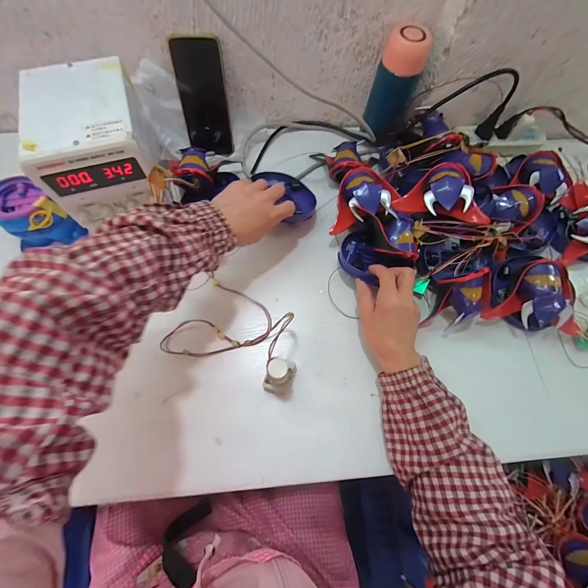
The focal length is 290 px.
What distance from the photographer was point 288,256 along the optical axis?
470 millimetres

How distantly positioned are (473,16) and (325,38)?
201 mm

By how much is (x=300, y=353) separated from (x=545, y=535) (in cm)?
49.3

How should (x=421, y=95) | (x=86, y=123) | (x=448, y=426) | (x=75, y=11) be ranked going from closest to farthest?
(x=448, y=426) < (x=86, y=123) < (x=75, y=11) < (x=421, y=95)

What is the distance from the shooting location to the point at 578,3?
1.263ft

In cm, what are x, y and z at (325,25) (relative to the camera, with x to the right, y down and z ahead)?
(4.6, -39.4, 42.2)

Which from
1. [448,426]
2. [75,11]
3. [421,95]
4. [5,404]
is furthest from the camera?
[421,95]

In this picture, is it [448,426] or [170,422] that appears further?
[170,422]

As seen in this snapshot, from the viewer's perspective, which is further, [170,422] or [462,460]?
[170,422]

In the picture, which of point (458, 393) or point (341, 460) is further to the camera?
point (458, 393)

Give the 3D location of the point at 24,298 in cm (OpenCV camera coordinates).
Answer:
(-17.0, 0.3, 18.1)

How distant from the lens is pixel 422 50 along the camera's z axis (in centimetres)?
41.1

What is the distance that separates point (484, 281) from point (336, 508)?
0.45m

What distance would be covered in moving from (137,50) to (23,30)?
145mm

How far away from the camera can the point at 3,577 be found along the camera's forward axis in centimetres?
12.7

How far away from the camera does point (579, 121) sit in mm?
557

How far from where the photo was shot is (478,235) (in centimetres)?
41.8

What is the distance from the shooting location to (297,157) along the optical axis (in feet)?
1.75

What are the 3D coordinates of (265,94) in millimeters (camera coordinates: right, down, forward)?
(-50, -351, 506)

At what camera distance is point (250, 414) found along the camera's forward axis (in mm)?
375

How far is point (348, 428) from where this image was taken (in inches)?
14.60

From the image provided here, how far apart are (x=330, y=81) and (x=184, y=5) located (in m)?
0.24

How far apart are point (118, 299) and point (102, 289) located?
13 millimetres
